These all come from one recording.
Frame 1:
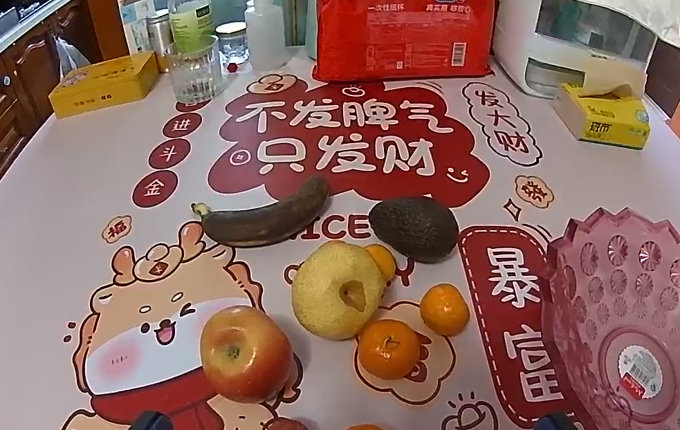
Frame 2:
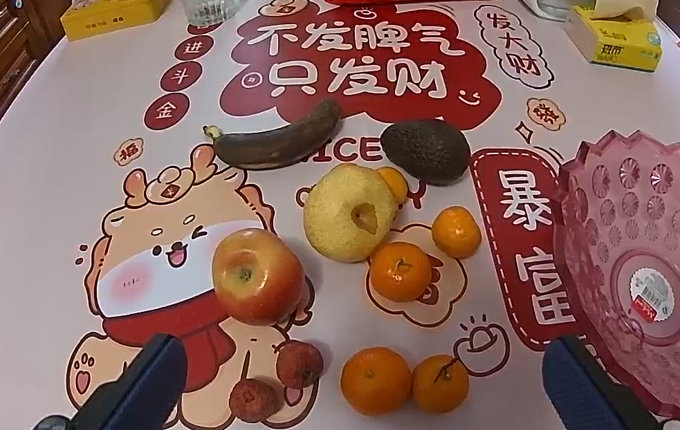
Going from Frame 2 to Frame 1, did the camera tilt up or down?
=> up
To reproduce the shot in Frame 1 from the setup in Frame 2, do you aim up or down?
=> up
